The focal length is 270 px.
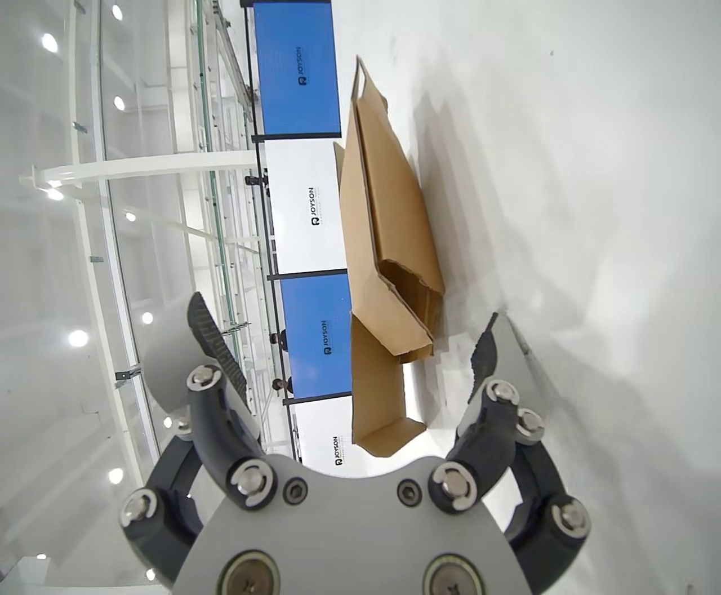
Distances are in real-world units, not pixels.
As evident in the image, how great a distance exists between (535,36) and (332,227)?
2.898 meters

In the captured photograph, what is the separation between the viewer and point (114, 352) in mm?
3592

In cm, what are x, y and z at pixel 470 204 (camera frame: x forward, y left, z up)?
(13.2, -5.9, 5.0)

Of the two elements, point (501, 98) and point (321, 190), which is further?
point (321, 190)

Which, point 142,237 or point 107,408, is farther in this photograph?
point 142,237

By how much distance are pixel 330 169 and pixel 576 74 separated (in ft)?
10.019

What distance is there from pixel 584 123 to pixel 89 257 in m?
4.744

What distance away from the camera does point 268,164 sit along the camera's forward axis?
2.747m

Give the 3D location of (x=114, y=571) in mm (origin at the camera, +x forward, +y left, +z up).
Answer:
(3435, 3493, -3927)

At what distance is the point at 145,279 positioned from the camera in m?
4.472

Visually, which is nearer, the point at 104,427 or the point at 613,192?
the point at 613,192

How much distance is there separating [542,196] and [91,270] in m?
4.722

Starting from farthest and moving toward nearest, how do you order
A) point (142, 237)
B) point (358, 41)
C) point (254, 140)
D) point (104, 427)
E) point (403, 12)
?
1. point (142, 237)
2. point (104, 427)
3. point (254, 140)
4. point (358, 41)
5. point (403, 12)

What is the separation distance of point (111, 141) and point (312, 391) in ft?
15.688

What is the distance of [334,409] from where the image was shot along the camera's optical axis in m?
3.124

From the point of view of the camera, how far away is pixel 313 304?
296.2 cm

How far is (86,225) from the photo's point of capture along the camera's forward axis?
10.833 ft

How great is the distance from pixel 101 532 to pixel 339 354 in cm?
433.4

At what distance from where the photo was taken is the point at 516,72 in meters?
0.092

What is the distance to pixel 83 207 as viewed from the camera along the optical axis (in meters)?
3.253

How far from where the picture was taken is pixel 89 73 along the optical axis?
326.7cm

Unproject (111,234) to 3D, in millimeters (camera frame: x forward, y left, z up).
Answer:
(3398, 3159, 927)

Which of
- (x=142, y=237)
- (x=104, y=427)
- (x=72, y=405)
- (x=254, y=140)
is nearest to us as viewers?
(x=254, y=140)
